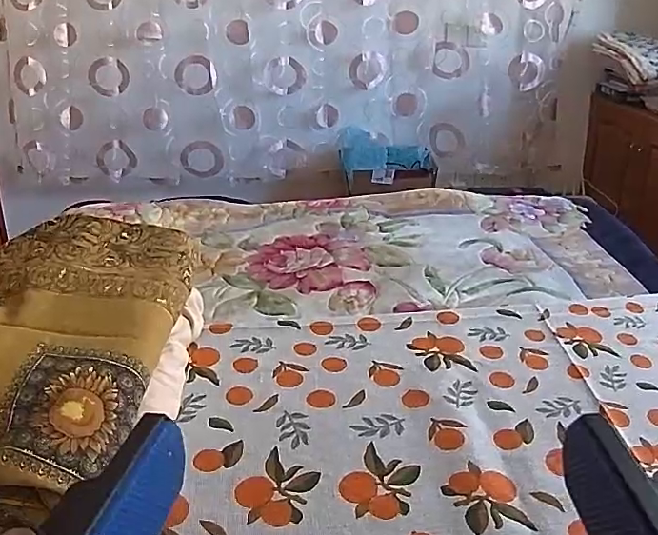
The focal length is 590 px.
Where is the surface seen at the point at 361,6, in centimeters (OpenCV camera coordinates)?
(10.2, -91.9, 192.7)

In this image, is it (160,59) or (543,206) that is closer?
(543,206)

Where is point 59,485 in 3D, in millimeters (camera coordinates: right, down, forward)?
(-140, 111, 265)

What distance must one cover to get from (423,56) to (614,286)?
124.1 centimetres

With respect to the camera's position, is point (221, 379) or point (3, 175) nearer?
point (221, 379)

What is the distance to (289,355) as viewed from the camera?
0.46 m

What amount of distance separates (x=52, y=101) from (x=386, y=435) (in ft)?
6.57

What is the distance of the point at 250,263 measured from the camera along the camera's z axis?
3.907 ft

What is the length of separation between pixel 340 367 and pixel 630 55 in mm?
1922

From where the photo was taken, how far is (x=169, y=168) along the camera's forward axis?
2.08m

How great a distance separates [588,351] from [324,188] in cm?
177.2

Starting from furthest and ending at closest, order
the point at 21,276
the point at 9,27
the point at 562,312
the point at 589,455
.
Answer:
the point at 9,27 → the point at 562,312 → the point at 21,276 → the point at 589,455

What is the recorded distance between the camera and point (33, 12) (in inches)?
69.90

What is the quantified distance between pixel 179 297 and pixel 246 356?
7.2 centimetres

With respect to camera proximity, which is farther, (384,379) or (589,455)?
(384,379)

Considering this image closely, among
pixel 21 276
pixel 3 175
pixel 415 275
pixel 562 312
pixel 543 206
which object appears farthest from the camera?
pixel 3 175

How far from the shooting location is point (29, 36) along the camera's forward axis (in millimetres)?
1809

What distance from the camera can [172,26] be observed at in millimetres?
1876

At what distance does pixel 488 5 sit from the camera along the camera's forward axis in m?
1.93

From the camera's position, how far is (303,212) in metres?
1.45

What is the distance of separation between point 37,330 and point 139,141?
5.971ft

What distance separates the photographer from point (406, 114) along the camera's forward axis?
6.872ft

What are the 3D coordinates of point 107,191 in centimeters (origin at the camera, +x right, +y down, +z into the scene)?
(-83.3, -28.3, 208.6)
